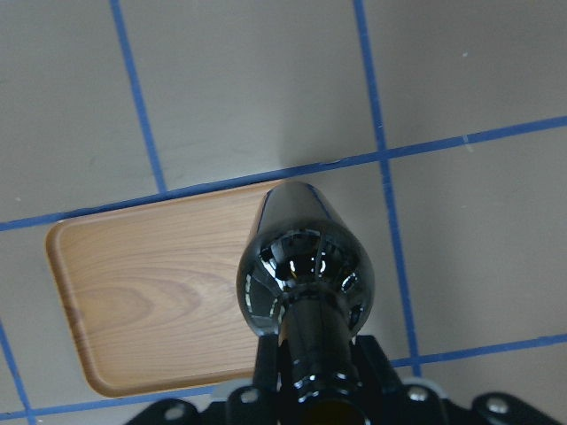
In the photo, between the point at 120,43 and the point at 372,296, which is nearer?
the point at 372,296

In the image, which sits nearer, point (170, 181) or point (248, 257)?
point (248, 257)

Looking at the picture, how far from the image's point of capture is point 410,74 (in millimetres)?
417

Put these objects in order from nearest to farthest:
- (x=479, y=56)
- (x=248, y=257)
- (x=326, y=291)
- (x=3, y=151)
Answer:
1. (x=326, y=291)
2. (x=248, y=257)
3. (x=479, y=56)
4. (x=3, y=151)

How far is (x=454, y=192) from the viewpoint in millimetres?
437

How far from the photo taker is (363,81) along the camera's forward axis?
16.58 inches

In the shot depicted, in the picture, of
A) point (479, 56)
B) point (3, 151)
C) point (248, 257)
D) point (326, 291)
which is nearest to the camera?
point (326, 291)

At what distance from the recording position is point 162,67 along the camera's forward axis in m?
0.430

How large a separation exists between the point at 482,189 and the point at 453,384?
0.230m

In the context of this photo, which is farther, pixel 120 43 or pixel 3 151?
pixel 3 151

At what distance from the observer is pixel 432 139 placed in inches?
16.84

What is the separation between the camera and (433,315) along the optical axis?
18.25 inches

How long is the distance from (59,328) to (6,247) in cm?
11.4

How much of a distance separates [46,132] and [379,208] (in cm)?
37.4

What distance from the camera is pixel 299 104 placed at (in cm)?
42.9

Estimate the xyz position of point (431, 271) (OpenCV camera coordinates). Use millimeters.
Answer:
(160, 66, 454)

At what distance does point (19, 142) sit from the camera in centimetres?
45.3

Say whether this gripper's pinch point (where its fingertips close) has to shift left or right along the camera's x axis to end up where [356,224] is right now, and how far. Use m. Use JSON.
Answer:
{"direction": "right", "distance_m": 0.064}

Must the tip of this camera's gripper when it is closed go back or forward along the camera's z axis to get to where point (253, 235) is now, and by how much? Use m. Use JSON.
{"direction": "forward", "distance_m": 0.078}

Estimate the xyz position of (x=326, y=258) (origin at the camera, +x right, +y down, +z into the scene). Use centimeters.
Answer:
(1.9, 2.3, 20.1)

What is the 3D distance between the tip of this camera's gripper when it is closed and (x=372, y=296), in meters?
0.067

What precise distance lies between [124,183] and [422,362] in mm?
396

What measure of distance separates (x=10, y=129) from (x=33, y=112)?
3.4 centimetres

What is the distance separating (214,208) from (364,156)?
17.2 centimetres

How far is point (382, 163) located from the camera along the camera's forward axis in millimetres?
435

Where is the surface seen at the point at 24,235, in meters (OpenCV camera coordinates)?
(-0.304, 0.028, 0.473)

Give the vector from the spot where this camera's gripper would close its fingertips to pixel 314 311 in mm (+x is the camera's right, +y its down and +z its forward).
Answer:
(0, -17, 8)
